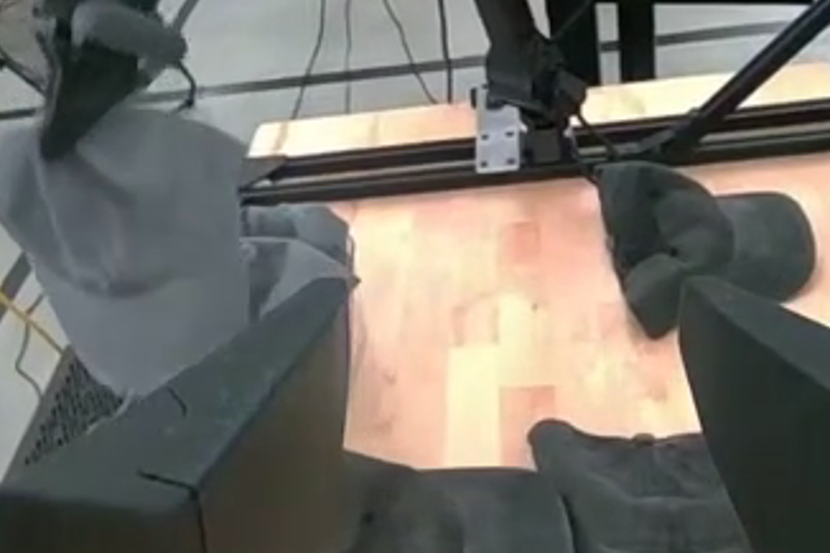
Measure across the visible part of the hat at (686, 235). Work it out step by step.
Physical span ≈ 18.9 cm
Opposite edges: (611, 257), (797, 204)
Span in pixels = √((797 − 611)² + (257 − 204)²) = 193 px
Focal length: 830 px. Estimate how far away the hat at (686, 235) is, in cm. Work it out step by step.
Depth = focal length × physical span ÷ span in pixels = 830 × 18.9 ÷ 193 = 81.3 cm
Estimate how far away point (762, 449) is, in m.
0.084
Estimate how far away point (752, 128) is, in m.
0.965
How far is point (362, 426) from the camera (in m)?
0.729
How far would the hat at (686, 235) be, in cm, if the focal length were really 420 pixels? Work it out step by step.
Depth = focal length × physical span ÷ span in pixels = 420 × 18.9 ÷ 193 = 41.1 cm
